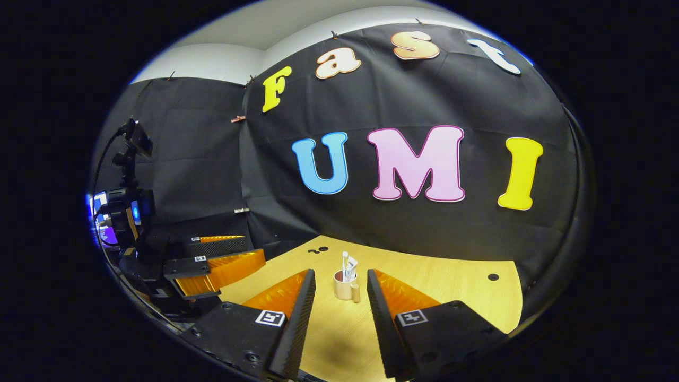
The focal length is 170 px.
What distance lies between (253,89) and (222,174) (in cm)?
65.8

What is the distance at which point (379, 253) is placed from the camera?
0.793 m

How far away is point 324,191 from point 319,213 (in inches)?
7.11

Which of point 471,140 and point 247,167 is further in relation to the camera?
point 247,167

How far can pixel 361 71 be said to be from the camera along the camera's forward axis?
1.703 feet

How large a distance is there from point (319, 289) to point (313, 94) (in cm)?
94.0

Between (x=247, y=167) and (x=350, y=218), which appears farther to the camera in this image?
(x=247, y=167)

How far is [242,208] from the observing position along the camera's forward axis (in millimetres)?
975

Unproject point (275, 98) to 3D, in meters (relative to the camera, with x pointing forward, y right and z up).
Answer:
(0.736, -0.354, 0.599)

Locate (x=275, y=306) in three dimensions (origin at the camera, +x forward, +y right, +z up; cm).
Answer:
(8.4, -4.3, -8.3)

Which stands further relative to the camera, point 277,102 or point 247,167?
point 247,167

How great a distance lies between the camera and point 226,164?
887 mm

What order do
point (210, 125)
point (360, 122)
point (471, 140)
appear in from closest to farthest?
point (471, 140), point (360, 122), point (210, 125)

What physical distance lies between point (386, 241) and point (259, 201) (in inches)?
31.09

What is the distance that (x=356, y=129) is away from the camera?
61.7cm

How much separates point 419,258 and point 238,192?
1.137m

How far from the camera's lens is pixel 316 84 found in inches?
24.80

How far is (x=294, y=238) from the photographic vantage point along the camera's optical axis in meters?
1.039

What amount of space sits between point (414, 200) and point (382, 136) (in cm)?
29.8

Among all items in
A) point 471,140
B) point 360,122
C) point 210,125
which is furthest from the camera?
point 210,125

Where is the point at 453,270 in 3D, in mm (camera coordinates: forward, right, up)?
(543, 484, -363)

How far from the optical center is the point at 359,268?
0.687m

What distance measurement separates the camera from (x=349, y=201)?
76.2 cm
